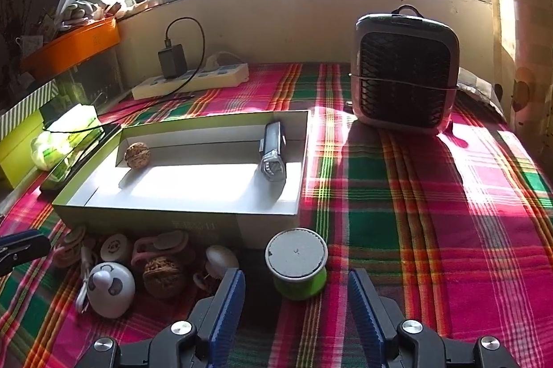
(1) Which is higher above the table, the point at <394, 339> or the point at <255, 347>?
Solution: point at <394, 339>
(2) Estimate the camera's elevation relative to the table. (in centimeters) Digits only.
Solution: 15.2
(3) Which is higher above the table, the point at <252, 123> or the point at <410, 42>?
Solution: point at <410, 42>
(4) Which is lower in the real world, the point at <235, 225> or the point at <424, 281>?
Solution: point at <424, 281>
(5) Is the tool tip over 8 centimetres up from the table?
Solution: No.
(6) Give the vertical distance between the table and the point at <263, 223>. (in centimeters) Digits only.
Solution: 3.1
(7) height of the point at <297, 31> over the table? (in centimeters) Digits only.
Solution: 7.3
